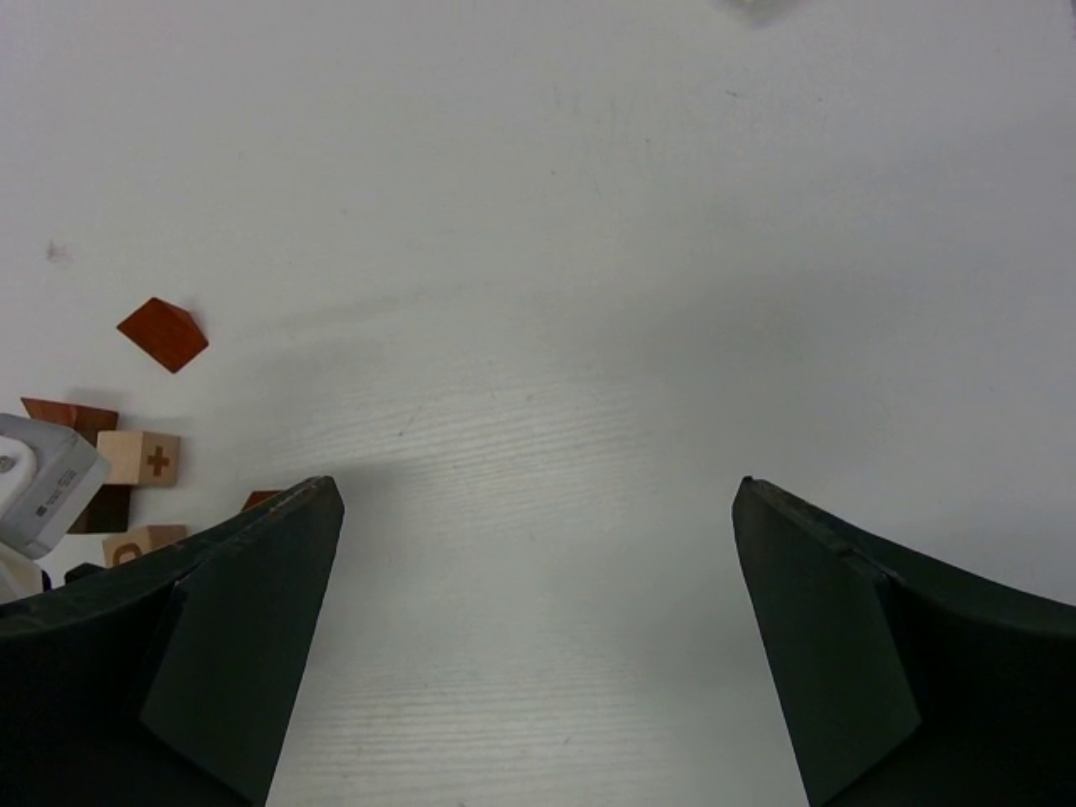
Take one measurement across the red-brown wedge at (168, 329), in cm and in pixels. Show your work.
True size: about 3.3 cm
Edge pixels: (147, 352), (187, 311)
Apparent size = sqrt((187 - 147)^2 + (352 - 311)^2) = 57 px
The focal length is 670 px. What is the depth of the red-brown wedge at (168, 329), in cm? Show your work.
Depth = focal length * true size / apparent size = 670 * 3.3 / 57 = 38.8 cm
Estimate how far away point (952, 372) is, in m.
0.326
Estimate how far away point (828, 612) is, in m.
0.100
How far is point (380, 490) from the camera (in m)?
0.366
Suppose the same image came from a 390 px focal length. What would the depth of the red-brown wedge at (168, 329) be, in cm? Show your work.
Depth = focal length * true size / apparent size = 390 * 3.3 / 57 = 22.6 cm
